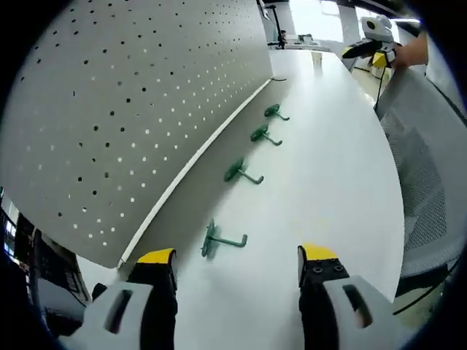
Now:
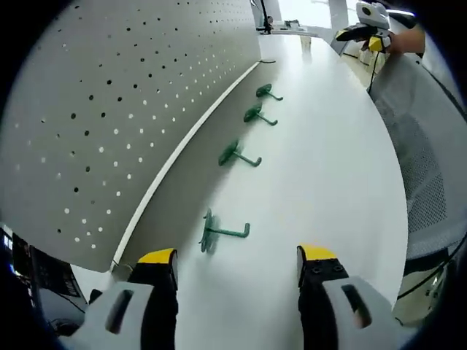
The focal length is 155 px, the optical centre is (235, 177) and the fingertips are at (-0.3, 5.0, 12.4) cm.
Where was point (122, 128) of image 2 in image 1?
[138, 141]
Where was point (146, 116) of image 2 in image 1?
[160, 131]
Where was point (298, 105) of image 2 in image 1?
[305, 124]
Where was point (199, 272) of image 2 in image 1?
[200, 276]
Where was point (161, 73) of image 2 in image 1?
[175, 92]
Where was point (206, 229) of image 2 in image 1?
[208, 237]
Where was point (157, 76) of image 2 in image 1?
[171, 95]
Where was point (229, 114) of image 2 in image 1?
[236, 134]
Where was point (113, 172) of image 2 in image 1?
[128, 179]
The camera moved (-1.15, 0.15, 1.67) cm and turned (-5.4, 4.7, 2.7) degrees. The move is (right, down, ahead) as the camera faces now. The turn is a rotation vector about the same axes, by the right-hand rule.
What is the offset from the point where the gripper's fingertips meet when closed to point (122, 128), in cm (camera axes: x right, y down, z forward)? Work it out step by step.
Same point in image 1: (138, 141)
Lens distortion: too large to triangulate
Depth: about 13.2 cm
Right of the camera: about -12.7 cm
Down from the camera: about -5.5 cm
From the fingertips = (right, down, depth) - fingertips = (-12.7, -5.5, 13.2) - (-0.3, 5.0, 12.4) = (-12.4, -10.5, 0.8) cm
Would the fingertips close on that exact spot? no
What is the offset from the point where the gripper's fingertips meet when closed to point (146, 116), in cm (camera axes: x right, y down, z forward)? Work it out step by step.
Same point in image 1: (160, 131)
Lens distortion: too large to triangulate
Depth: about 15.7 cm
Right of the camera: about -11.1 cm
Down from the camera: about -7.6 cm
From the fingertips = (right, down, depth) - fingertips = (-11.1, -7.6, 15.7) - (-0.3, 5.0, 12.4) = (-10.8, -12.6, 3.3) cm
Would the fingertips close on that exact spot? no
